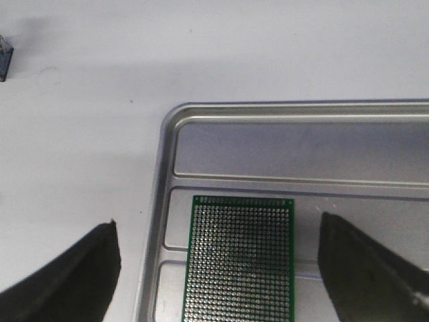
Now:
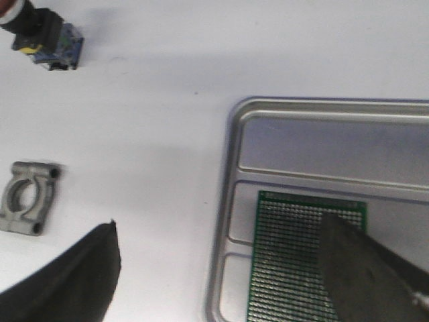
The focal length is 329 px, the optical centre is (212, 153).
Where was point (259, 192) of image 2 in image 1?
[194, 197]
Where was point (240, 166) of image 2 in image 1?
[175, 172]
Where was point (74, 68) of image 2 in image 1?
[3, 80]
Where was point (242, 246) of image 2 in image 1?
[177, 253]
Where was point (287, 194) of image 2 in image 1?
[220, 196]
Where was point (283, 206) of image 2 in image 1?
[216, 209]
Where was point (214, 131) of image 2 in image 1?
[149, 138]
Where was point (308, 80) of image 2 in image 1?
[238, 85]
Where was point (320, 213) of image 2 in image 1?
[251, 213]
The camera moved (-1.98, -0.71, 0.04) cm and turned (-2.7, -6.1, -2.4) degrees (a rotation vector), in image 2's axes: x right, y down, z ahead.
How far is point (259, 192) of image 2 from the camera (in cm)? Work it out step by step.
Same point in image 1: (194, 197)
Lens distortion: small
Without the rotation = (194, 197) rotated by (2.7, 6.1, 2.4) degrees = (228, 181)
Disparity in x = 228 - 259 = -31 px
Pixels from centre = 228 - 212 = 16 px
Depth = (focal length * move right - pixels from centre * move ahead) / disparity = (329 * (-1.98) - 16 * 0.04) / (-31) = (-651.42 - 0.64) / (-31) = -652.06 / (-31) = 21.0 cm
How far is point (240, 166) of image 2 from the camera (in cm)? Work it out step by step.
Same point in image 1: (175, 172)
Lens distortion: small
Without the rotation = (175, 172) rotated by (2.7, 6.1, 2.4) degrees = (210, 156)
Disparity in x = 210 - 240 = -30 px
Pixels from centre = 210 - 212 = -2 px
Depth = (focal length * move right - pixels from centre * move ahead) / disparity = (329 * (-1.98) - (-2) * 0.04) / (-30) = (-651.42 - (-0.08)) / (-30) = -651.34 / (-30) = 21.7 cm
